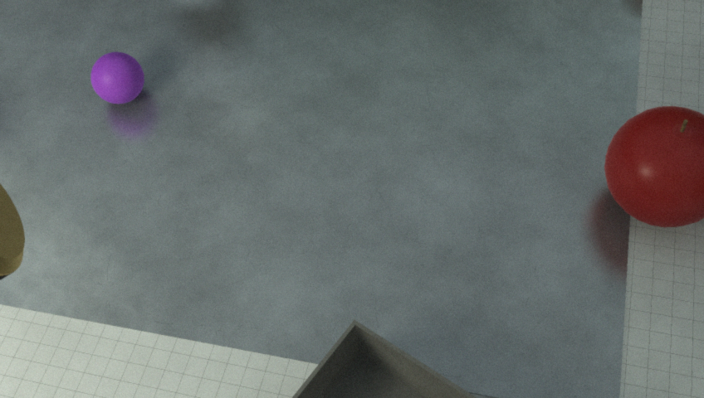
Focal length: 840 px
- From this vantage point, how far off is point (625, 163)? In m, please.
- about 0.558 m
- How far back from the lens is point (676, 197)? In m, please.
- about 0.544 m
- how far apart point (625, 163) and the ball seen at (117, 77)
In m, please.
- about 0.396 m
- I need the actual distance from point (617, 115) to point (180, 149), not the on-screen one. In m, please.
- about 0.348 m
